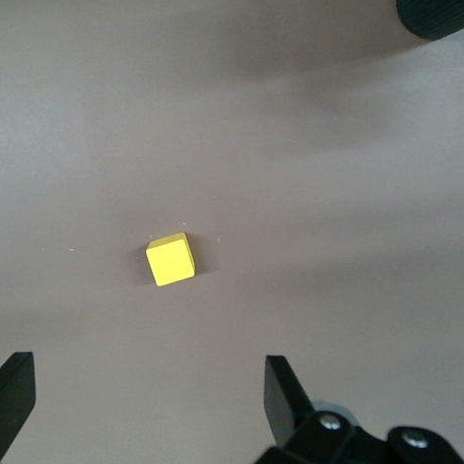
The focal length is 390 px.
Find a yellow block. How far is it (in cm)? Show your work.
Pixel: (171, 260)
Endpoints: (150, 266), (191, 252)
Size in the image = sqrt((191 - 150)^2 + (266 - 252)^2) = 43 px
Actual size: about 5.2 cm
Depth = focal length * actual size / size in the image = 390 * 5.2 / 43 = 47.2 cm
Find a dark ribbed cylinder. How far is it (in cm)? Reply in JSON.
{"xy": [437, 6], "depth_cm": 40.5}
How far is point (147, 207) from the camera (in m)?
0.52
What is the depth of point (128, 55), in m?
0.49
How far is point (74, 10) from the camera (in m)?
0.48
